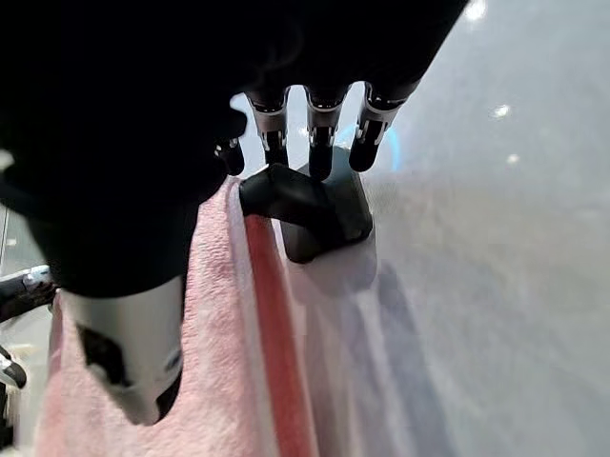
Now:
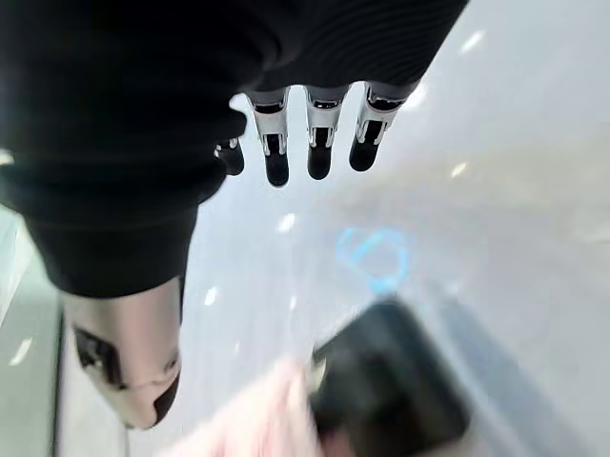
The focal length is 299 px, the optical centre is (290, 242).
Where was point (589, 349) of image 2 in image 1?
[493, 229]
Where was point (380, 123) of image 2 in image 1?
on the gripper
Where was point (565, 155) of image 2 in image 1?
[549, 59]
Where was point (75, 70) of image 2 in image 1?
on the gripper
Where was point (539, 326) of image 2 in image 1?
[463, 207]
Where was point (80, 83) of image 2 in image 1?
on the gripper
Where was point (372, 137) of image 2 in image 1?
on the gripper
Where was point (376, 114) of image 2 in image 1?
on the gripper
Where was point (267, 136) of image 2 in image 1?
on the gripper
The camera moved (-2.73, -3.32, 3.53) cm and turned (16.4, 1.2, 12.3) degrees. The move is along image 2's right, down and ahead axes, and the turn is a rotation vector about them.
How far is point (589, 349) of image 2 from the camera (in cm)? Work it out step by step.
In image 1: (493, 229)
Lens distortion: small
Without the rotation = (493, 229) rotated by (-16.4, -1.2, -12.3) degrees = (487, 272)
Parallax in x = 487 - 589 = -102 px
Pixels from centre = 487 - 290 = 197 px
Depth = (focal length · move right - pixels from centre · move ahead) / parallax = (299 · (-2.73) - 197 · 3.53) / (-102) = (-816.27 - 695.41) / (-102) = -1511.68 / (-102) = 14.8 cm
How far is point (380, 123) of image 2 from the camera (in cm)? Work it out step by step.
In image 1: it moves with the camera, so can't triangulate
Estimated depth ≈ 13.6 cm
